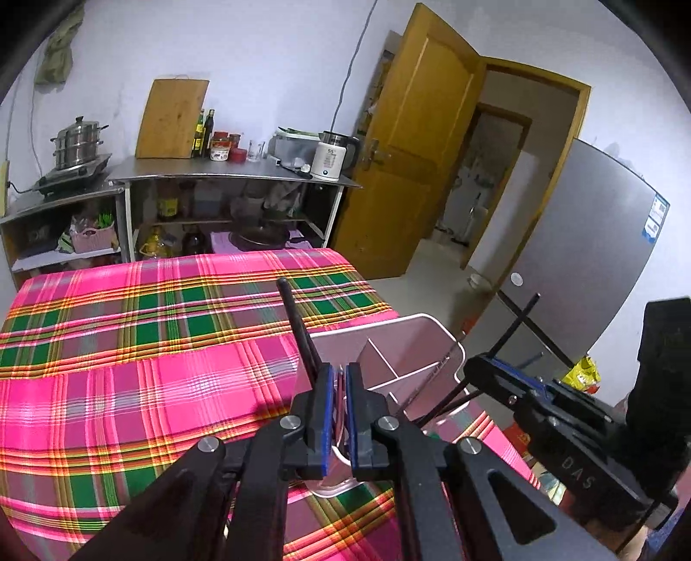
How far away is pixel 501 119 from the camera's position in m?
2.22

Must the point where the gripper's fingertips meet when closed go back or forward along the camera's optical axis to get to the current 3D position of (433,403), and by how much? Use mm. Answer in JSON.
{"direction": "forward", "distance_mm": 127}

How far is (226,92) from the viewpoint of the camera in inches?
37.39

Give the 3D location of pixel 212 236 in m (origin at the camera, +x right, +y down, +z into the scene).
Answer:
(-0.692, -0.349, 1.260)

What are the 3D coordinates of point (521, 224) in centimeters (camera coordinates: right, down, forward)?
(185.5, -80.1, 220.6)

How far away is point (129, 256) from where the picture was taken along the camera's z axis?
86.9cm

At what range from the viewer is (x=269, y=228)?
128.8 centimetres

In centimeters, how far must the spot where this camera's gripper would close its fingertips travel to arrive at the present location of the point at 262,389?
19.5

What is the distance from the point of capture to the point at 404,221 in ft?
5.83

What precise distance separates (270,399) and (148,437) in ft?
0.49

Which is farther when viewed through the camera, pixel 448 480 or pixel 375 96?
pixel 375 96

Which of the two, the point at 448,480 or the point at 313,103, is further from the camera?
the point at 313,103

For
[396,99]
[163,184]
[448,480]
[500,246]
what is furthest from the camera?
[500,246]

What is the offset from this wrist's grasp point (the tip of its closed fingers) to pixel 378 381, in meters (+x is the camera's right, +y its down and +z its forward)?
(0.032, 0.035, 0.094)

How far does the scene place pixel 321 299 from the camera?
1.514ft

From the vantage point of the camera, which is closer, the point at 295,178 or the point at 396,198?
the point at 295,178

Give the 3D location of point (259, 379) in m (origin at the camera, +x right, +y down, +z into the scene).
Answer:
(-0.100, 0.093, 0.298)

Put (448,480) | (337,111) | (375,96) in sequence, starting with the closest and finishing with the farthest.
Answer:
(448,480) → (375,96) → (337,111)

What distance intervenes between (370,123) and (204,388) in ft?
4.64

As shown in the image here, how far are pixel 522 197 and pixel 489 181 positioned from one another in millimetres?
1313

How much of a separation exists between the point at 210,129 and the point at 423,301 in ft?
6.08

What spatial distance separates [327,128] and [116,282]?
1.52 meters

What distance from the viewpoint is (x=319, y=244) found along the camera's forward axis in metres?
1.44

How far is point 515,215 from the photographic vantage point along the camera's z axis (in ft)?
7.34

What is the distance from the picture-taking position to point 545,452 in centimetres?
7.4

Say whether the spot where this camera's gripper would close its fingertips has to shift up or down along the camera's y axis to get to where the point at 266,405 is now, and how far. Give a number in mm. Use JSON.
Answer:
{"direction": "down", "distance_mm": 81}

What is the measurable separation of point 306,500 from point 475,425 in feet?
0.85
